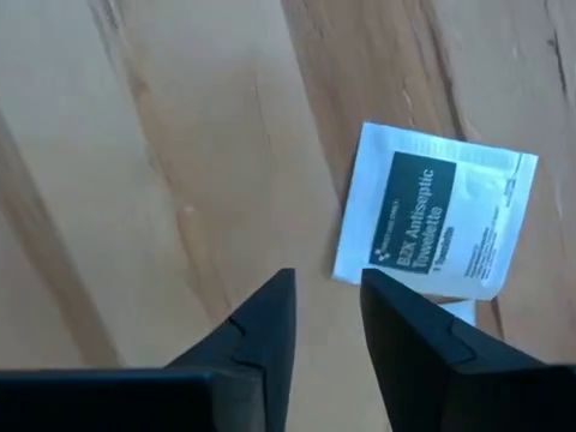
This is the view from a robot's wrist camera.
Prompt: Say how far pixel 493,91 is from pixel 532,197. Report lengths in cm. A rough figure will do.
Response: 4 cm

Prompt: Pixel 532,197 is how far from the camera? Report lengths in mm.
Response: 131 mm

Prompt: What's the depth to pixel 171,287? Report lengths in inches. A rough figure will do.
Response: 5 in

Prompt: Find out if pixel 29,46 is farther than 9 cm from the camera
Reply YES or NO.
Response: YES

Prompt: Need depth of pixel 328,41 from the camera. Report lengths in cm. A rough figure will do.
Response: 12 cm

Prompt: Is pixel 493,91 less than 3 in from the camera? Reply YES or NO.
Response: NO

